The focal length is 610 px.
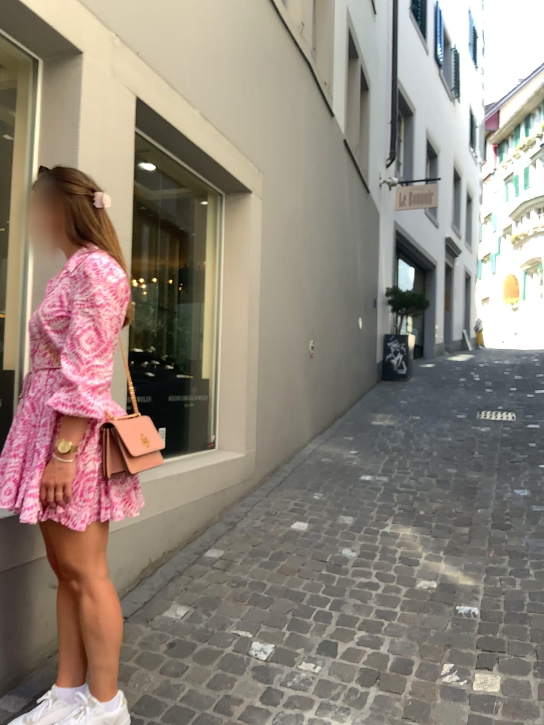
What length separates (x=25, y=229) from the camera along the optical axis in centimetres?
251

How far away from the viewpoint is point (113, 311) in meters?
1.72

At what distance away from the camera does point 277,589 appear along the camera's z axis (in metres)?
2.73

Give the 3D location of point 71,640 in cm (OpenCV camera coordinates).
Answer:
(-62, 86, 187)

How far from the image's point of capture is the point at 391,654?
2.26 metres

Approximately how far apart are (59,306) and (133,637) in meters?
1.35

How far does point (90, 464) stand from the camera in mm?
1717

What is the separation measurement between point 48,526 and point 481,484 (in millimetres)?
3204

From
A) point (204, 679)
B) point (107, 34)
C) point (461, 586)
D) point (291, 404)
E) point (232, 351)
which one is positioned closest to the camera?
point (204, 679)

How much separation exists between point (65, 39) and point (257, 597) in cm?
238

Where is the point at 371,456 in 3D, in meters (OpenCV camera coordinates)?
(0.78, 0.76, 4.85)

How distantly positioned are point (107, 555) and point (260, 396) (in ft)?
6.09

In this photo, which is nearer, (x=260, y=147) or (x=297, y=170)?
(x=260, y=147)

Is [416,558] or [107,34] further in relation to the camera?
[416,558]

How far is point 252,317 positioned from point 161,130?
1368mm

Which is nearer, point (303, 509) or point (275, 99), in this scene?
point (303, 509)

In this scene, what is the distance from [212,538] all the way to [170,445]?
45.1 inches

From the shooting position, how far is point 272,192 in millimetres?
4375

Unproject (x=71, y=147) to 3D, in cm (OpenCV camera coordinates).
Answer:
(-78, -82, 234)

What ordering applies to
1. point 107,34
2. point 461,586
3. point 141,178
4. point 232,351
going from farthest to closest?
point 141,178, point 232,351, point 461,586, point 107,34

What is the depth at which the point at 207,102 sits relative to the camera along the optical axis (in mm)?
3396

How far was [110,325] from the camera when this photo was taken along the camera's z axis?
1717 mm

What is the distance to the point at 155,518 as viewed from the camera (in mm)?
2912
